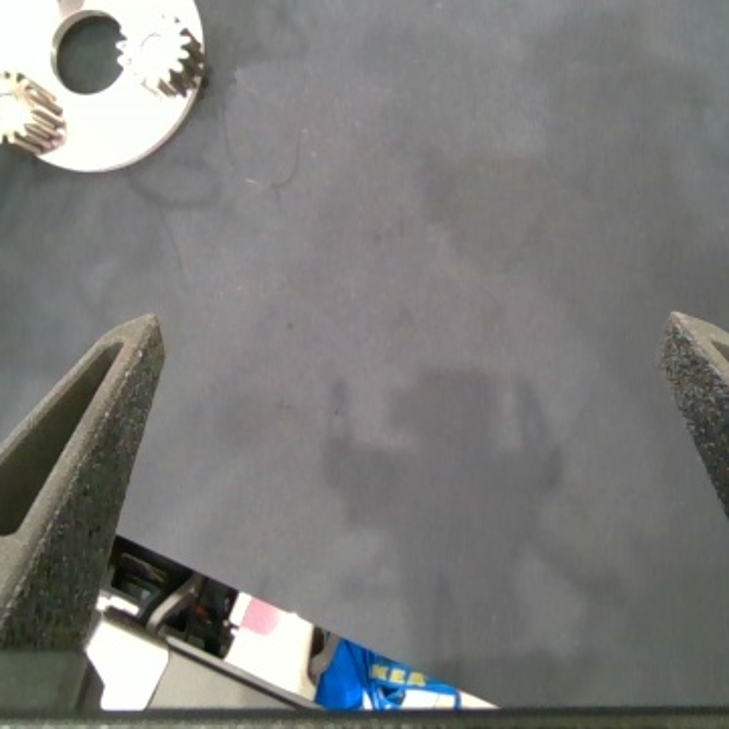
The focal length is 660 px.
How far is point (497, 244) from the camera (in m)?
0.368
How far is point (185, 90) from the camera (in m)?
0.380
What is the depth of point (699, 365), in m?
0.114
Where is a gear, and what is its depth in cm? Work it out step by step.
Location: (15, 112)
Edges: (10, 144), (29, 80)
Size in the image = √((29 - 10)² + (144 - 80)²) = 67 px
Physical size ≈ 3.9 cm
Distance from the camera = focal length × physical size / size in the image = 660 × 3.9 / 67 = 38.4 cm
